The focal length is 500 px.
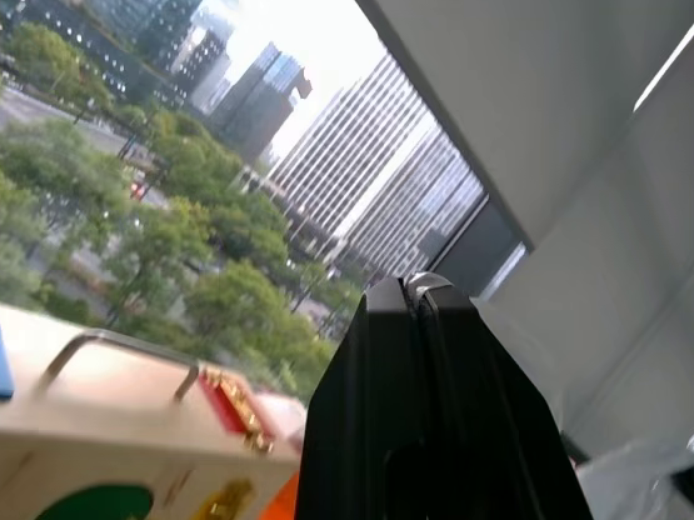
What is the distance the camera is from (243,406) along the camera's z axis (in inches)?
16.83

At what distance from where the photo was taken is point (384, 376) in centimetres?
6.8

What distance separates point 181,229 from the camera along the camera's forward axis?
2.892ft

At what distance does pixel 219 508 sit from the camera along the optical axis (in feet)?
1.267

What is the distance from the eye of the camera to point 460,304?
0.263 feet

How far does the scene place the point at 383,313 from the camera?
0.266ft

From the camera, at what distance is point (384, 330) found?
7.7 cm

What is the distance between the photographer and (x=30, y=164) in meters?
0.700
